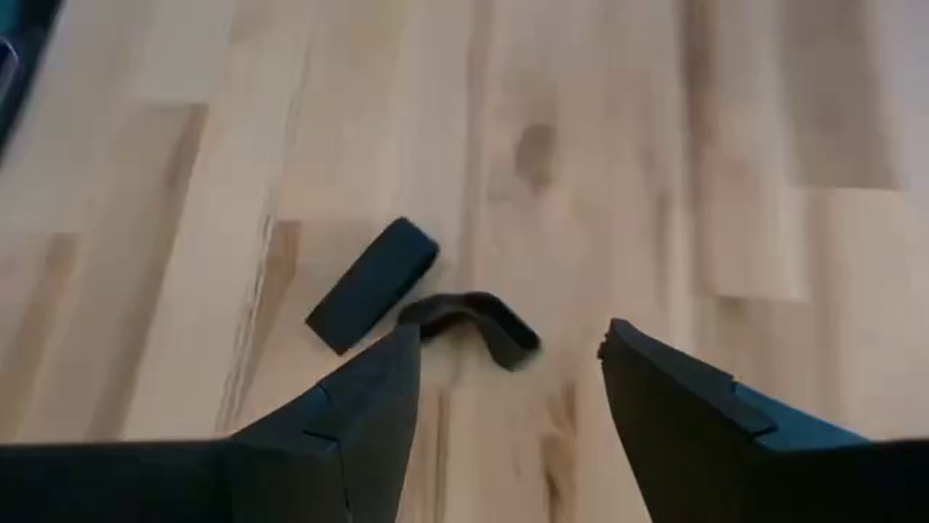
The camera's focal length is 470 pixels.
Operator: Compute the distance along the gripper's forward axis from the finger tips to the flat black strip @ (372, 285). In inches, please.
Robot: ~2.7 in.
